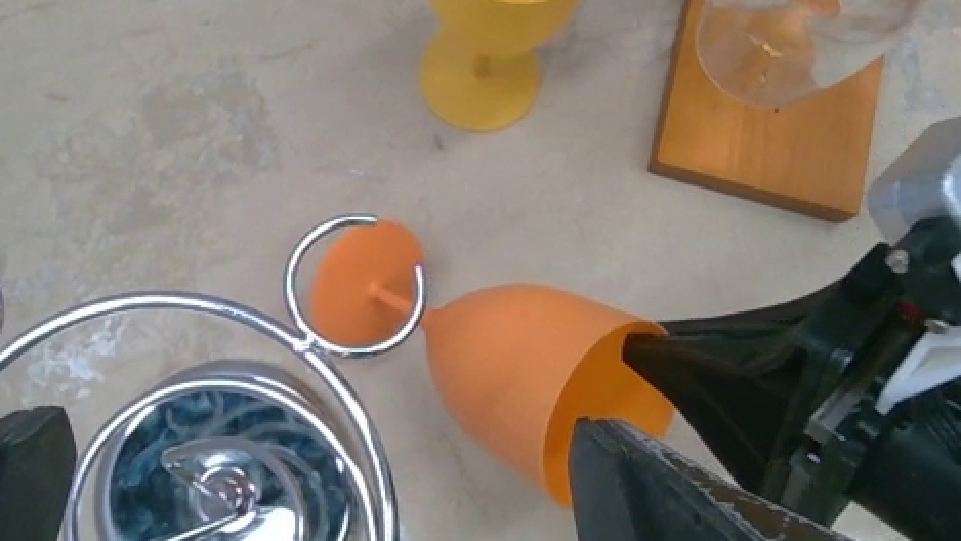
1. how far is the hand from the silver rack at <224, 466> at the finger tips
34.2cm
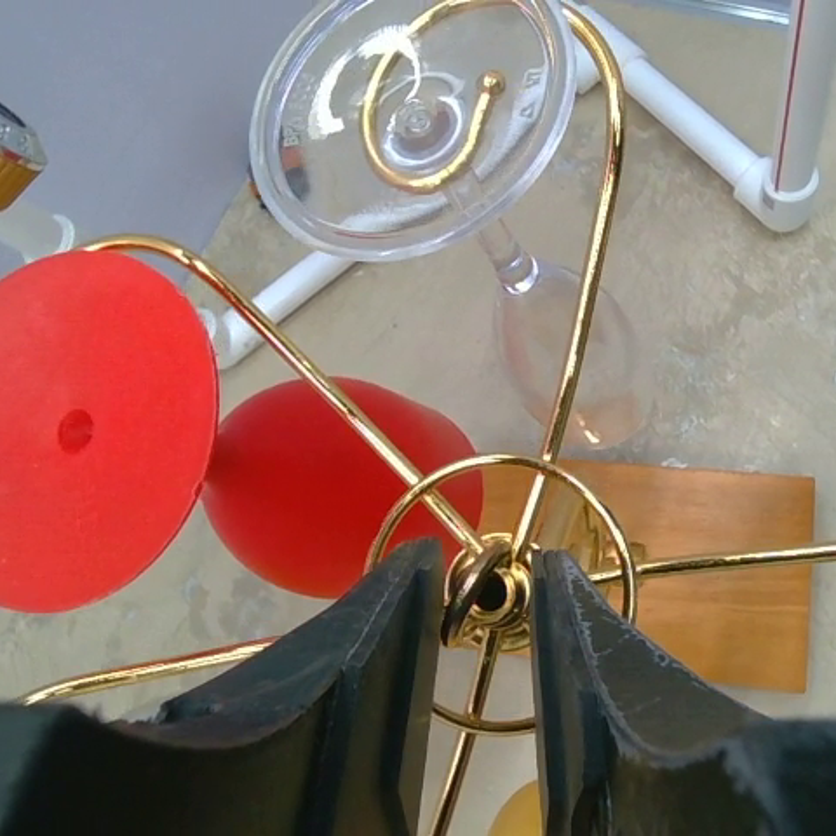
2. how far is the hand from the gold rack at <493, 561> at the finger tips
0.8cm
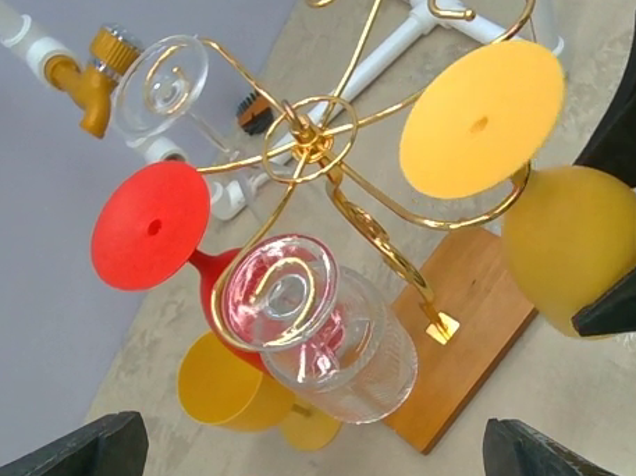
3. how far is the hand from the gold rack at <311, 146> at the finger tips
20.8cm
